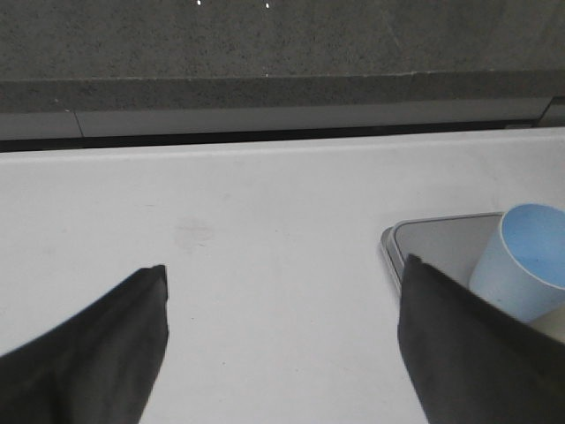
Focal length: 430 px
Query: Let me check the distance from the surface at (x=287, y=147) to the surface at (x=304, y=16). Use a full sentence.
Result: As the crow flies, the surface at (x=287, y=147) to the surface at (x=304, y=16) is 17.1 centimetres.
Query: From where the camera stands, is the surface at (x=304, y=16) or the surface at (x=52, y=405) closer? Use a full sentence.
Result: Between the surface at (x=304, y=16) and the surface at (x=52, y=405), the lens is nearest to the surface at (x=52, y=405).
Query: Depth of the surface at (x=195, y=315) from the viewer? Use a full sentence.
Result: From the lens, the surface at (x=195, y=315) is about 38.2 centimetres away.
Query: Along the optical axis, what's the offset from the surface at (x=161, y=336) to the surface at (x=434, y=111)? Use a full sentence.
Result: Depth-wise, the surface at (x=434, y=111) exceeds the surface at (x=161, y=336) by 44.6 centimetres.
Query: Looking at this photo, what's the depth of the surface at (x=287, y=147)? Use a full sentence.
Result: In camera coordinates, the surface at (x=287, y=147) has a depth of 53.0 centimetres.
Query: how far away is the surface at (x=177, y=117) from the camera in this shot
Use a full sentence.
Result: Along the camera's viewing axis, the surface at (x=177, y=117) is 48.7 centimetres out.
